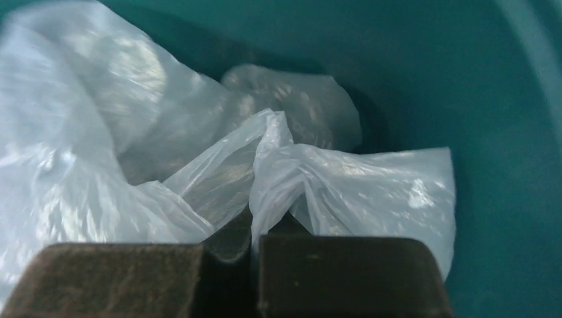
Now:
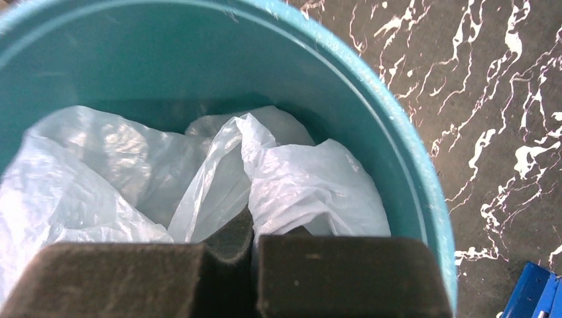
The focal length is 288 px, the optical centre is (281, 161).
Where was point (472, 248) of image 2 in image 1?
out of view
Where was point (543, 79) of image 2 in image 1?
out of view
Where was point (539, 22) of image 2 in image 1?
out of view
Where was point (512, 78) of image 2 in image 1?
out of view
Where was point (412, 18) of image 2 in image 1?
out of view
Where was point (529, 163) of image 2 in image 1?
out of view
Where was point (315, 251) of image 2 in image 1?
on the gripper
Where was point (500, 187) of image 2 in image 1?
out of view
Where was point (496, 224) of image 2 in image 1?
out of view
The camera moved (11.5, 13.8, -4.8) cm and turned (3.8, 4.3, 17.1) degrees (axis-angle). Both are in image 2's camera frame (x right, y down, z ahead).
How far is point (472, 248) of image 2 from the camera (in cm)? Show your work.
Same point in image 1: out of view, so can't triangulate
Estimated depth ≈ 36.2 cm
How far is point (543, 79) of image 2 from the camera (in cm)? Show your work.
Same point in image 1: out of view, so can't triangulate
Estimated depth ≈ 33.8 cm
